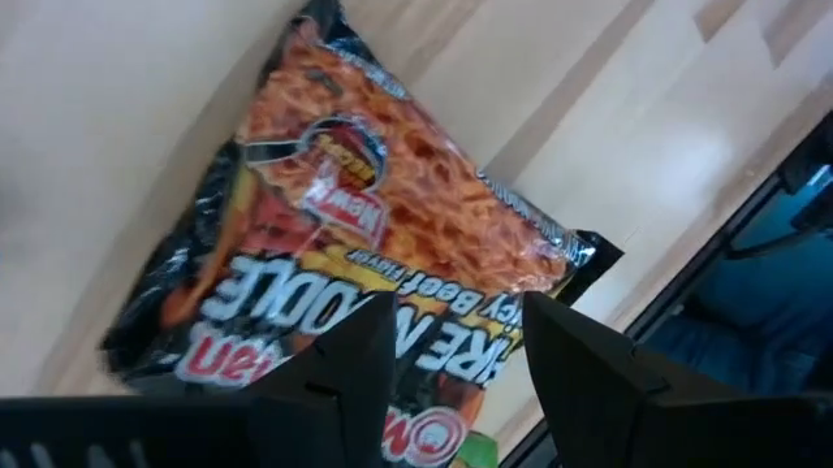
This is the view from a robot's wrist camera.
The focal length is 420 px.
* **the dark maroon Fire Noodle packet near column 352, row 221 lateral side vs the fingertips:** Left
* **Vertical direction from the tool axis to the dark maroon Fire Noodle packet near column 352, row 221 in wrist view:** Up
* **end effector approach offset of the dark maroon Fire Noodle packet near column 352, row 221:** 19 millimetres
